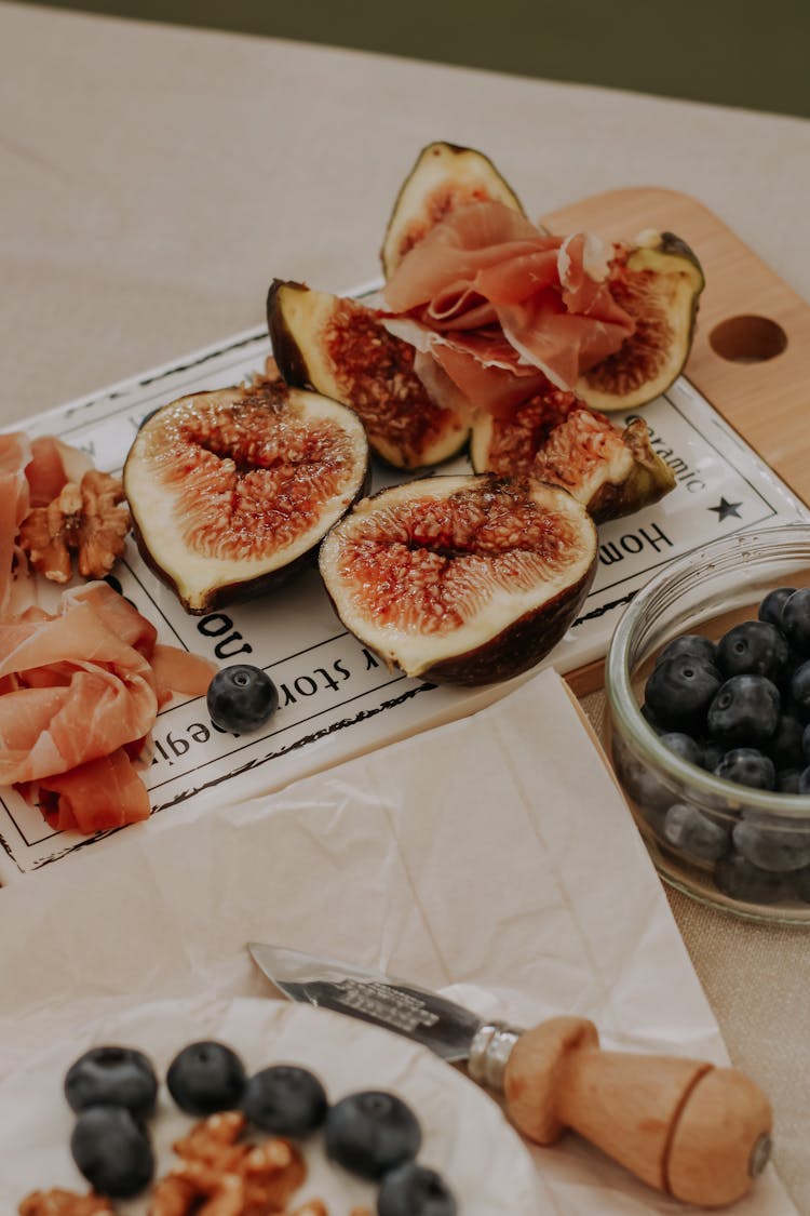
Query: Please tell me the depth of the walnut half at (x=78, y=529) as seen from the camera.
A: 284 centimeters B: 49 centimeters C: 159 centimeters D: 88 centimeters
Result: B
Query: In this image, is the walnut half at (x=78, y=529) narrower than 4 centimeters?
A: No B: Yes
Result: B
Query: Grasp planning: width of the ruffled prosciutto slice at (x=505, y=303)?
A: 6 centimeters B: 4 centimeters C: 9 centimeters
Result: A
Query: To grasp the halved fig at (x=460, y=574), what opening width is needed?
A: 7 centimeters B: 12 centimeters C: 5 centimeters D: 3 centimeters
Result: C
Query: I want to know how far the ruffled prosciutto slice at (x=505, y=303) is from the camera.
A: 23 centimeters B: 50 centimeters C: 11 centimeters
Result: B
